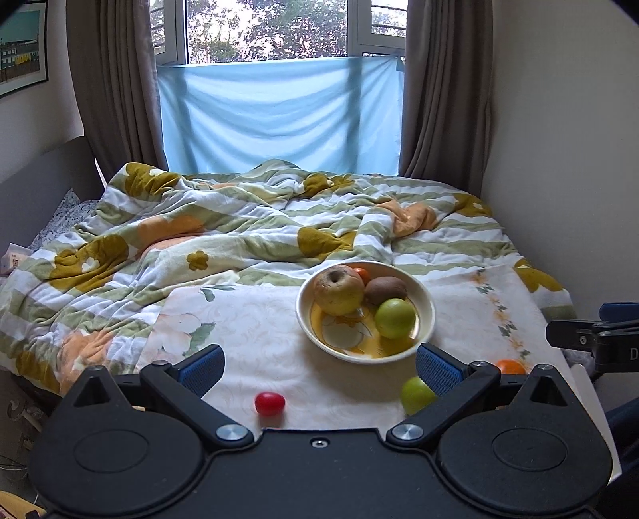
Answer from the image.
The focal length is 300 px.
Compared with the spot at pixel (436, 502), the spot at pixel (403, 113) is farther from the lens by 1226 millimeters.
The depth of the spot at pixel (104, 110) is 1038 millimeters.
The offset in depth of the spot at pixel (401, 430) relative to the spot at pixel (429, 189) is -1157 millimeters.
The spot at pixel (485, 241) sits 893 millimeters from the camera.
